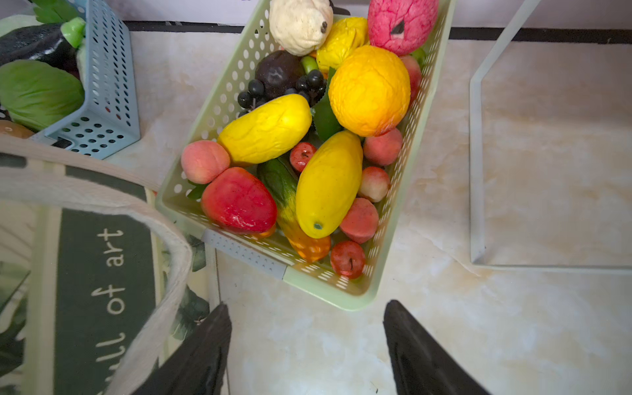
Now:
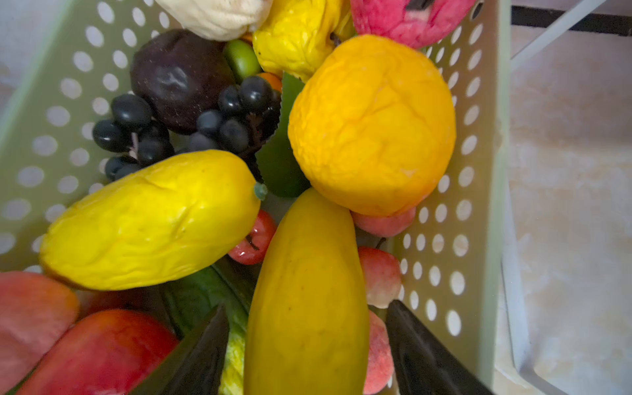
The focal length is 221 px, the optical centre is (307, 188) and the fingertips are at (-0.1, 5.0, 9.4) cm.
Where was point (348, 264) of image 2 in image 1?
[352, 156]
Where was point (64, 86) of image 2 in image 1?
[233, 74]
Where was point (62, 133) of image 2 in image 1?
[228, 94]
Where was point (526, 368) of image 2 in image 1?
[479, 261]
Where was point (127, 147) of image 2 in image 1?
[250, 106]
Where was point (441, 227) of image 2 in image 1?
[406, 152]
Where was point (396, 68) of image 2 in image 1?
[373, 56]
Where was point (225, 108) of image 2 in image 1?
[299, 87]
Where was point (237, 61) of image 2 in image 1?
[306, 67]
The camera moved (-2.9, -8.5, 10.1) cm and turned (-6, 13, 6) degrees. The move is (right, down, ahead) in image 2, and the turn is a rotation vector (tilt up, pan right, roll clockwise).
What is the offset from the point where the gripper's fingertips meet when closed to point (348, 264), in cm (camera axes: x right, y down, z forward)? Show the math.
In image 1: (352, 156)
Lens distortion: small
With the camera's turn undone = (352, 156) rotated by (6, -13, -6) degrees = (297, 131)
Shift in y = 131 - 264 = -133 px
Pixels from centre = 131 - 188 = -57 px
Depth = (focal length * move down - pixels from centre * move ahead) / shift = (221 * (-8.5) - (-57) * 10.1) / (-133) = (-1878.5 - (-575.7)) / (-133) = -1302.8 / (-133) = 9.8 cm
Right of the camera: about 1.8 cm
Down from the camera: about 3.2 cm
Offset = (right, down, depth) - fingertips = (1.8, 3.2, 9.8) - (-0.1, 5.0, 9.4) = (1.9, -1.8, 0.4) cm
Between the fingers? maybe
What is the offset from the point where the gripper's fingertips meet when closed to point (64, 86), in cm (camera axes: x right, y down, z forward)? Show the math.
In image 1: (233, 74)
Lens distortion: small
With the camera's turn undone = (233, 74) rotated by (6, -13, -6) degrees = (148, 39)
Shift in x = 148 - 64 = 84 px
Pixels from centre = 148 - 307 = -159 px
Depth = (focal length * move right - pixels from centre * move ahead) / shift = (221 * (-2.9) - (-159) * 10.1) / 84 = (-640.9 - (-1605.9)) / 84 = 965 / 84 = 11.5 cm
Right of the camera: about -12.7 cm
Down from the camera: about -5.0 cm
Offset = (right, down, depth) - fingertips = (-12.7, -5.0, 11.5) - (-0.1, 5.0, 9.4) = (-12.6, -10.0, 2.1) cm
Between the fingers? no
